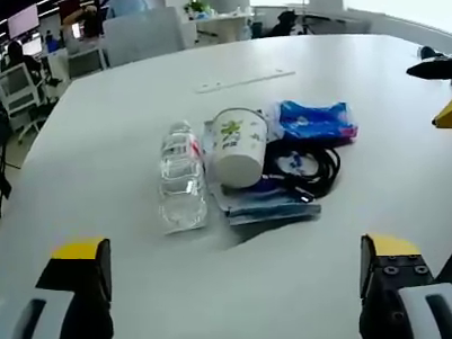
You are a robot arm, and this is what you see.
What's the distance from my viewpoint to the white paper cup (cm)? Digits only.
27.2
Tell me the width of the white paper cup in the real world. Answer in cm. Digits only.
5.5
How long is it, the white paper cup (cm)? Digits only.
9.6
